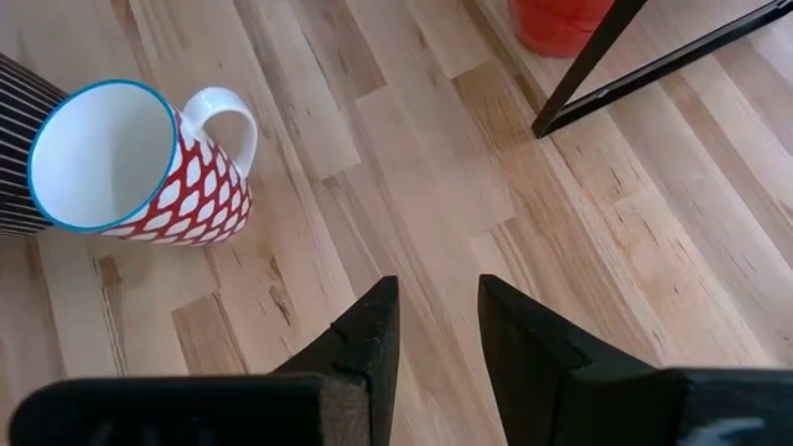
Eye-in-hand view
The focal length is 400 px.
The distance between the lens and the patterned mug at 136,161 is 243 millimeters.
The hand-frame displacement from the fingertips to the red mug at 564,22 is 87 millimeters right, 85 millimeters up and 178 millimeters forward.
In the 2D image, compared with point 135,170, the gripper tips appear lower.
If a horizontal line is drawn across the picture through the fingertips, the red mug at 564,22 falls above it.
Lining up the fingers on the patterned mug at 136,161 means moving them 174 millimeters left and 6 millimeters up.
